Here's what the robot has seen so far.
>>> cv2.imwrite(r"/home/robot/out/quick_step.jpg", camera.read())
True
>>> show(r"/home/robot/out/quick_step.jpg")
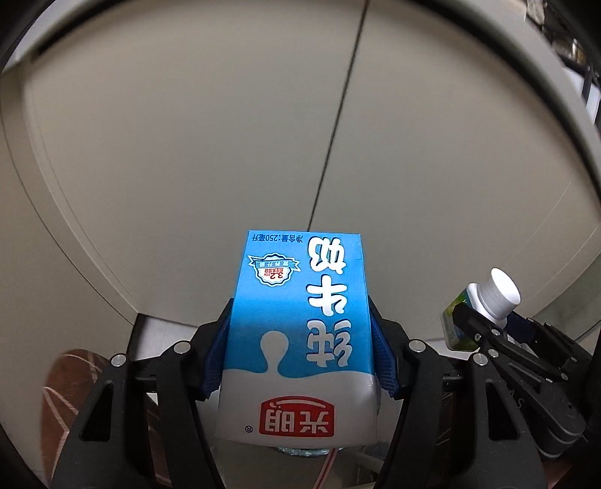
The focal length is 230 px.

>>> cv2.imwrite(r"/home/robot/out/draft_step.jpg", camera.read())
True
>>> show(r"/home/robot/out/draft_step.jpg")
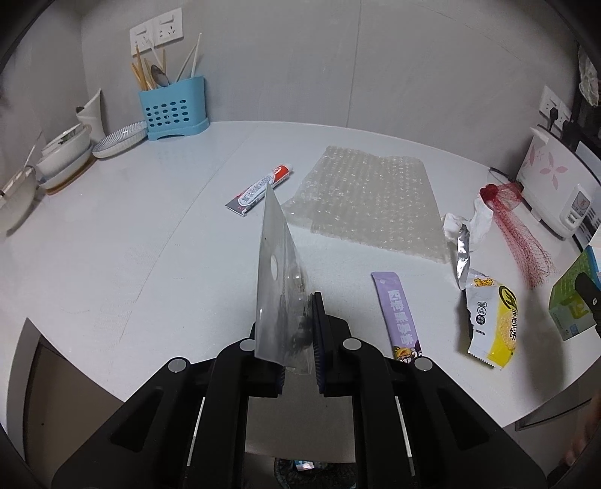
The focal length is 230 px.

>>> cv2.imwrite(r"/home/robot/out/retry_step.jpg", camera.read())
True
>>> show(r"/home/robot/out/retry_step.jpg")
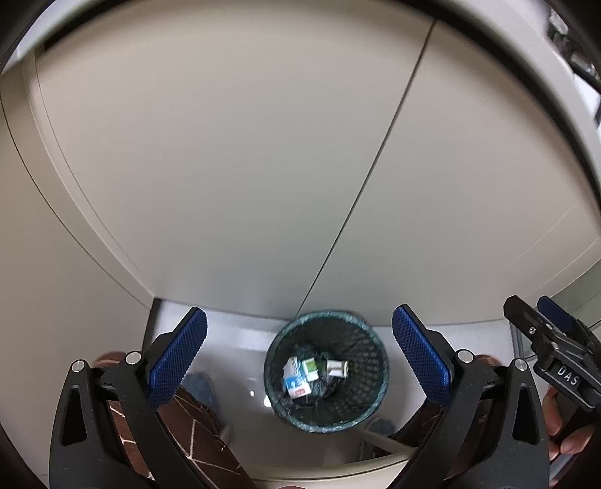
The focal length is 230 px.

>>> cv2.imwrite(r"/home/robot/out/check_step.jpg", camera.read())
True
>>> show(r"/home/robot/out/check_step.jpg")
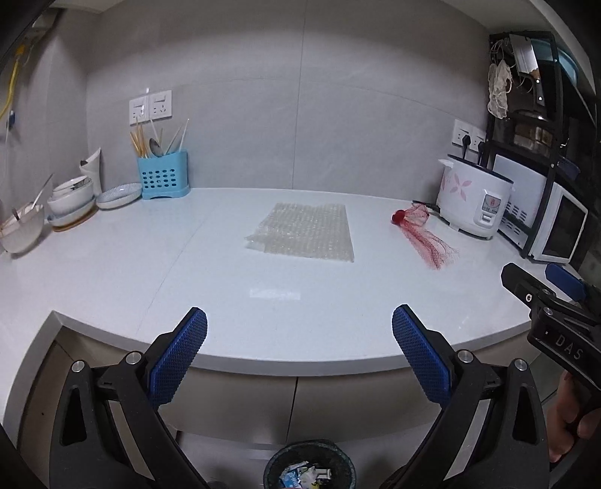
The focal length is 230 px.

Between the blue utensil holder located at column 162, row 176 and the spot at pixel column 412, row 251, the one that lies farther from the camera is the blue utensil holder located at column 162, row 176.
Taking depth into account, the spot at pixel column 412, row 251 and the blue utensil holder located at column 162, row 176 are 26.4 in apart.
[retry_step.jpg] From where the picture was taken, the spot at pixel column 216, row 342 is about 25.8 in away.
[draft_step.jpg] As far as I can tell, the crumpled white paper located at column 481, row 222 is 8.1 in from the camera.
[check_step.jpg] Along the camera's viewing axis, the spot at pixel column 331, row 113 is 22.2 in out.
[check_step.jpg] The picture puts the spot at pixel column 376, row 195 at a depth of 27.4 in.
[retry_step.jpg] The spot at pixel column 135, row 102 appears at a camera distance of 5.4 in.
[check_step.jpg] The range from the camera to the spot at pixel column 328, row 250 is 16.0 in.
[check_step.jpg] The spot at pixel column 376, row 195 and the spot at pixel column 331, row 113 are 11.5 in apart.
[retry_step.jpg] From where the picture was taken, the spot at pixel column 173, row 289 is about 20.3 in away.
